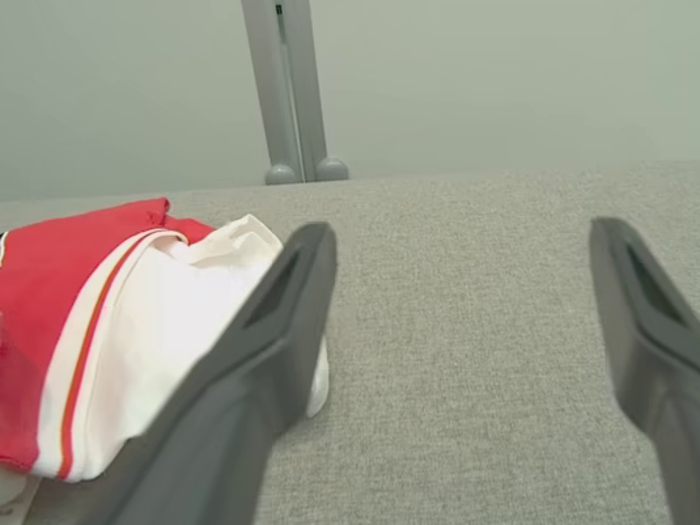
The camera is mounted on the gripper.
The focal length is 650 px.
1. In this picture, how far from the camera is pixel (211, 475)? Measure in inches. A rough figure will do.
3 inches
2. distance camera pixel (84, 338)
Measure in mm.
272 millimeters
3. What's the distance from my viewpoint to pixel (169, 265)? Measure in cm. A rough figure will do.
31 centimeters
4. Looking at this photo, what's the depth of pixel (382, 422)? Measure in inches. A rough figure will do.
11 inches
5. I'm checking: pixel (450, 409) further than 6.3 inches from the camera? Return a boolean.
True
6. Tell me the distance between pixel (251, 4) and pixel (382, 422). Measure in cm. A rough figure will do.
53 centimeters
